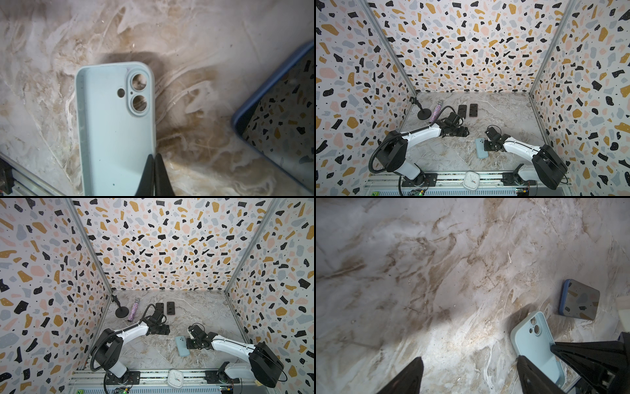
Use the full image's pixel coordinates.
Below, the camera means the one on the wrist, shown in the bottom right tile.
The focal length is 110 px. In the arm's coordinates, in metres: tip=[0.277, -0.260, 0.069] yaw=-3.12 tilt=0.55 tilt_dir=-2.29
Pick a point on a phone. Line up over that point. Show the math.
Phone: at (580, 299)
Where the gripper would land: (452, 337)
Gap right in the image ≈ 0.275 m
Gap up in the image ≈ 0.043 m
Image right, in the arm's axes = (cos(yaw), sin(yaw)) = (cos(-3.12), sin(-3.12)) = (-1.000, -0.022)
Image up, in the arm's axes = (-sin(yaw), cos(yaw)) = (0.022, -1.000)
Move = gap right × image right + gap up × image up = 0.275 × (-1.000, -0.022) + 0.043 × (0.022, -1.000) = (-0.274, -0.049) m
New position = tip + move = (0.277, -0.260) + (-0.274, -0.049) = (0.003, -0.309) m
Distance to move = √((-0.274)² + (-0.049)²) = 0.278 m
Lined up already (within 0.02 m)? 0.278 ≥ 0.02, so no
